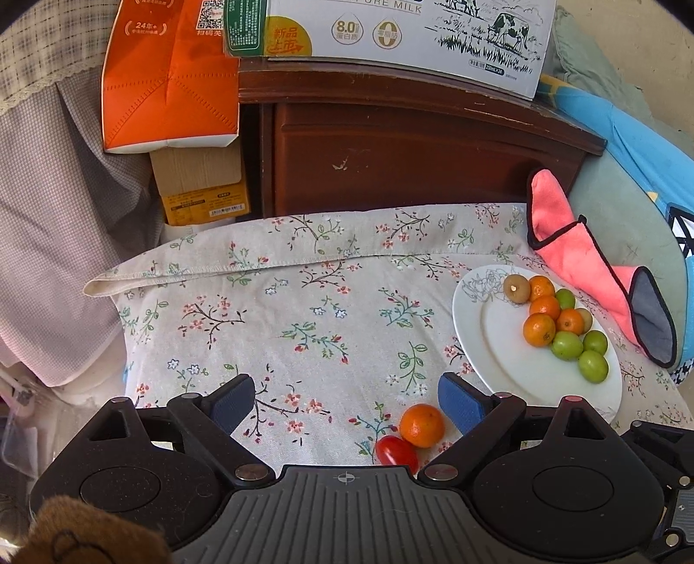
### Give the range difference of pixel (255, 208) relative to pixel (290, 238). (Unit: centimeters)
Approx. 16.3 cm.

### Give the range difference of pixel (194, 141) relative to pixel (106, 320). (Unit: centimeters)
Approx. -7.6 cm.

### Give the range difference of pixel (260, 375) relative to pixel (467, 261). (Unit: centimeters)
Approx. -12.5 cm.

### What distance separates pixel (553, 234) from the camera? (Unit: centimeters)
Approx. 36.3 cm.

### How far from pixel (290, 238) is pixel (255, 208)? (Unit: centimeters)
Approx. 20.1 cm.

